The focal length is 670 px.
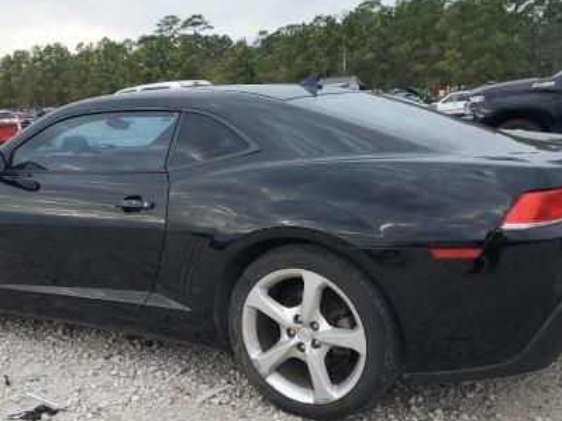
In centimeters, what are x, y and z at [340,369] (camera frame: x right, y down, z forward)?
(24, 65, 271)

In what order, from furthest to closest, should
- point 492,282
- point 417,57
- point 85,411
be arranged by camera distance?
point 417,57 → point 85,411 → point 492,282

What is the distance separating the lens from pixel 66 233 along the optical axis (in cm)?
313

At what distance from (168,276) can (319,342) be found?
74cm

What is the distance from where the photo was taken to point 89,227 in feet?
10.0

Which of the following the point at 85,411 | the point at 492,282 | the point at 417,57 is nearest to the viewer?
the point at 492,282

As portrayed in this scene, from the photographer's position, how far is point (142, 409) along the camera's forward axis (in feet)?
9.23

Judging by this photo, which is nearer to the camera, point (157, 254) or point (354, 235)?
point (354, 235)

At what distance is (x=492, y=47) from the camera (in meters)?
57.6

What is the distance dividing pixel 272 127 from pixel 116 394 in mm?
1379

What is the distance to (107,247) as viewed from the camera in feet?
9.88

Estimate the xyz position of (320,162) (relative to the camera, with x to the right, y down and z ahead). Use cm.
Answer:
(15, -18, 263)

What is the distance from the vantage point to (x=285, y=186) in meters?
2.61

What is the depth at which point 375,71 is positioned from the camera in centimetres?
6171

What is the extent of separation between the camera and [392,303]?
243cm

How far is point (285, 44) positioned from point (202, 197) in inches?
2362

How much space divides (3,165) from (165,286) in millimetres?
1245

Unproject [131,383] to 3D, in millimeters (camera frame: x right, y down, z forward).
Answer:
(-697, 808, 3046)

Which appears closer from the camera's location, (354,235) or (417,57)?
(354,235)

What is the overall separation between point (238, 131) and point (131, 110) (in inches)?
25.3

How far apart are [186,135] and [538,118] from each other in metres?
7.09

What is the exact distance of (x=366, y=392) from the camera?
2.48 metres
